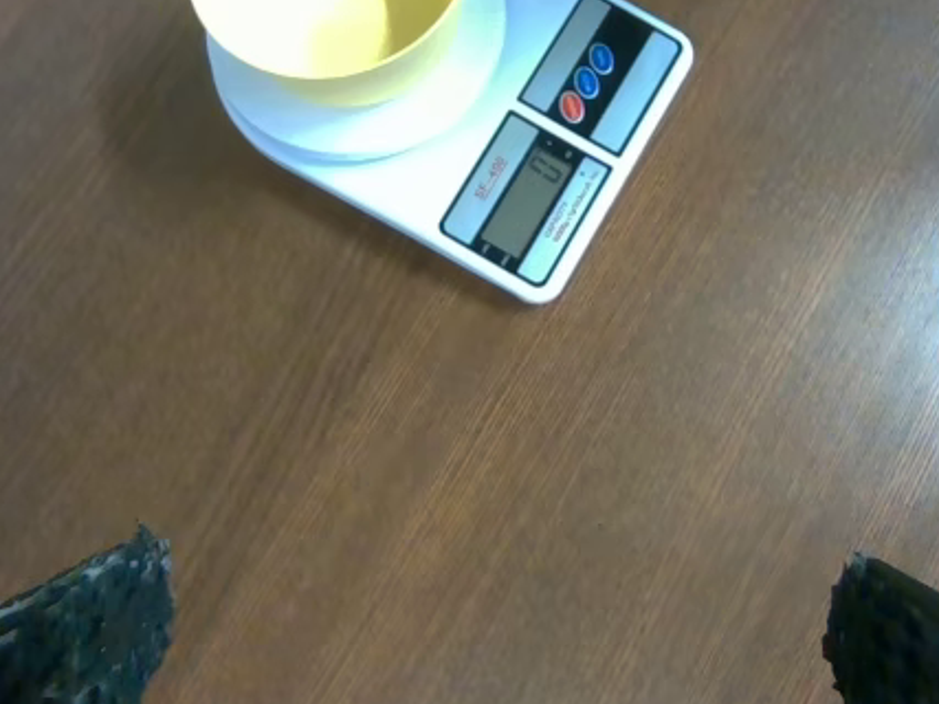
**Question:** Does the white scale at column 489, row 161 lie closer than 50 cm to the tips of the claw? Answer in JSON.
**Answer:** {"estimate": true}

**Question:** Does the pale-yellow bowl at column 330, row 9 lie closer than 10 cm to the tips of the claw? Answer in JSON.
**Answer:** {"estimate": false}

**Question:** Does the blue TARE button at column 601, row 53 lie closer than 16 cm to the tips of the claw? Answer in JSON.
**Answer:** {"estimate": false}

